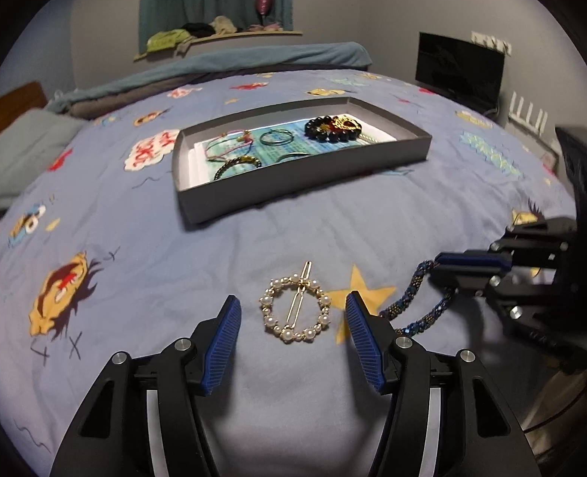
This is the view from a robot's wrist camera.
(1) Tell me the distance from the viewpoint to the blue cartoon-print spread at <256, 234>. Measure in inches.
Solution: About 6.8 inches
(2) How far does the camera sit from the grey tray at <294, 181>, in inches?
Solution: About 7.8 inches
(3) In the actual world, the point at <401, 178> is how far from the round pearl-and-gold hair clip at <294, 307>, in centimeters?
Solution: About 17.7 centimeters
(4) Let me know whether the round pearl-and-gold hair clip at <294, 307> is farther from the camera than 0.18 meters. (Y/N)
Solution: N
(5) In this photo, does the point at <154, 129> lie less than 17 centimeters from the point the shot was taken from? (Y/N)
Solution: N
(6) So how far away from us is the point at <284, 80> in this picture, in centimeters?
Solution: About 68.4 centimeters
